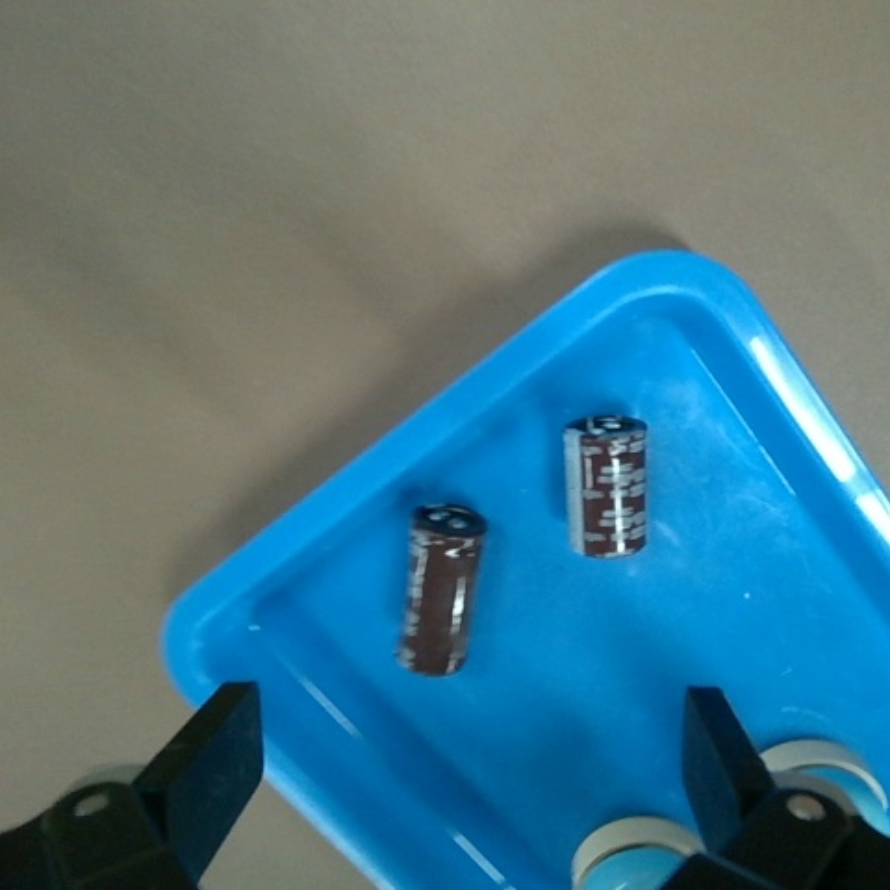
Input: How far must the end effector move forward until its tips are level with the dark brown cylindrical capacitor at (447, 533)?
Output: 10.1 cm
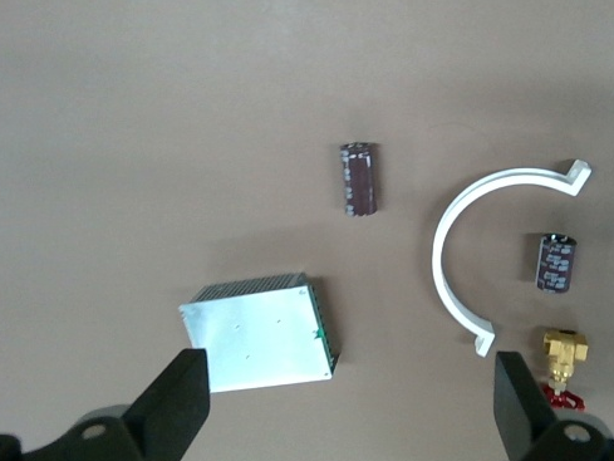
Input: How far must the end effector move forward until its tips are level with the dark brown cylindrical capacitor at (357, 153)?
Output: 26.4 cm
